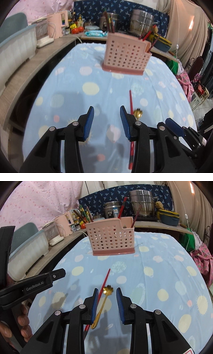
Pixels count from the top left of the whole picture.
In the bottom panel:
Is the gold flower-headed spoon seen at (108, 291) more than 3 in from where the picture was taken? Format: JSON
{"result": true}
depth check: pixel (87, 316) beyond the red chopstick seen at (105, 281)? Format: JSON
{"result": false}
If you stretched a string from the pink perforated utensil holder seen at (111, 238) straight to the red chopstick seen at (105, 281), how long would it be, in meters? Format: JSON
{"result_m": 0.164}
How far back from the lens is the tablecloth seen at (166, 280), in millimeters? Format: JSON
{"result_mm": 191}
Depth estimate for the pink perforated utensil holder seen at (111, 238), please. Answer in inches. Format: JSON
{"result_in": 11.6}
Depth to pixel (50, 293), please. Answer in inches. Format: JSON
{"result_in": 9.7}
